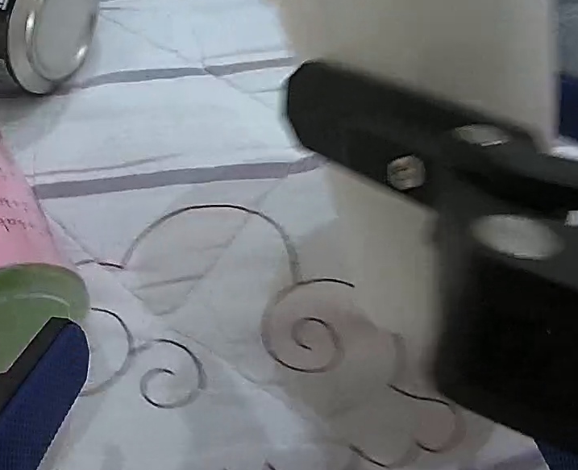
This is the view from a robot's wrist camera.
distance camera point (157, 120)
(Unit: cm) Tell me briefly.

Point (157, 120) appears at a camera distance of 20.0 cm.

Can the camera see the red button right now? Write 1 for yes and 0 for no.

0

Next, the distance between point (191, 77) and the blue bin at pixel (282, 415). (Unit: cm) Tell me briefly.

I don't see a blue bin.

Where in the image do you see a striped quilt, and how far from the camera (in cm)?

(221, 165), 19.1 cm

